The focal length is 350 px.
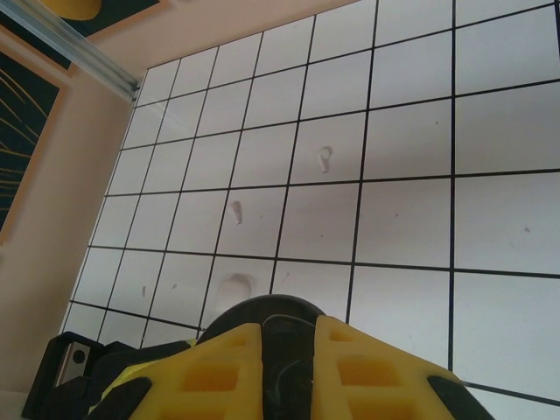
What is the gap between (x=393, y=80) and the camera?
440mm

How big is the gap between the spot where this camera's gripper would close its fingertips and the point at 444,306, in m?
0.29

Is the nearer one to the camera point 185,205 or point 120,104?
point 185,205

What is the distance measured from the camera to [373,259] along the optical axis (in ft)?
1.23

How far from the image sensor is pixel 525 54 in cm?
37.1

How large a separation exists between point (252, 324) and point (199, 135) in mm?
544

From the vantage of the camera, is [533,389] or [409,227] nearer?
[533,389]

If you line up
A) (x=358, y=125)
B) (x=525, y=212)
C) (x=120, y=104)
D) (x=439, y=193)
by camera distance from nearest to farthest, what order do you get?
(x=525, y=212) → (x=439, y=193) → (x=358, y=125) → (x=120, y=104)

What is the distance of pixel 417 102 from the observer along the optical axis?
41.3 cm

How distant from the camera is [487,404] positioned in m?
0.29

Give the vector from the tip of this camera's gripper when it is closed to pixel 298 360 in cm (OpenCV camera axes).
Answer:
(0.3, 0.6, 0.1)

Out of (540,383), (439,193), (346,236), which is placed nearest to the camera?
(540,383)

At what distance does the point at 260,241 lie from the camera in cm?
45.6

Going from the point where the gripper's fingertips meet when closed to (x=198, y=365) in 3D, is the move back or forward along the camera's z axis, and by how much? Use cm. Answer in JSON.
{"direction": "back", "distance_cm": 2.3}

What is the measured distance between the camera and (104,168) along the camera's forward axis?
70.9cm

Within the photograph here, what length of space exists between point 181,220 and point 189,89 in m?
0.27

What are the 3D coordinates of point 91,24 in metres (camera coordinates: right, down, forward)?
(-0.363, -0.363, 0.659)

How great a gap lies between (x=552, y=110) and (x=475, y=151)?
3.04 inches

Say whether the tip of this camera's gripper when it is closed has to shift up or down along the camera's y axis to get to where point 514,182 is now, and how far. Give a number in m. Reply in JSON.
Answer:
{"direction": "up", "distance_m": 0.065}

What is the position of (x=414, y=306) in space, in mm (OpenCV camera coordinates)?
(133, 92, 341)

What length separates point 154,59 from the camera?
725 mm

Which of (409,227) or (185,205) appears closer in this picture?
(409,227)

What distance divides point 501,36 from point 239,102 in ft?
1.21

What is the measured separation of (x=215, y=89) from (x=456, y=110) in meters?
0.40

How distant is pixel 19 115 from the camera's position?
61.9 cm

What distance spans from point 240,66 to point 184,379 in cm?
60.7

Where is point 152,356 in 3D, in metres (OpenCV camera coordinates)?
(-0.048, 0.054, 0.130)
